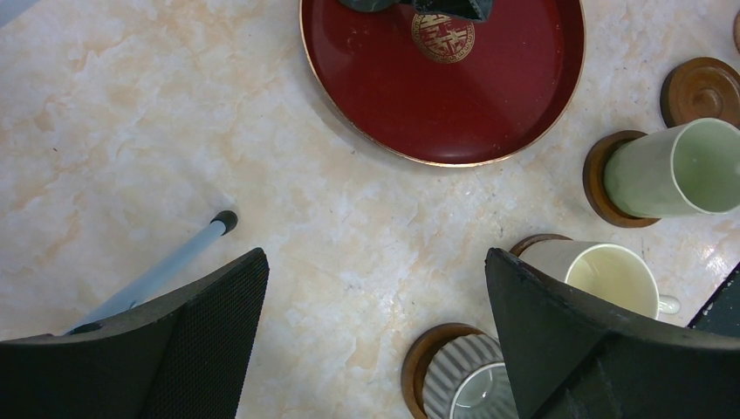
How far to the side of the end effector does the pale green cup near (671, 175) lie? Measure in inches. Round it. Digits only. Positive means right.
+10
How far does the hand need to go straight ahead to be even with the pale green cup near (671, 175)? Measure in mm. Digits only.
151
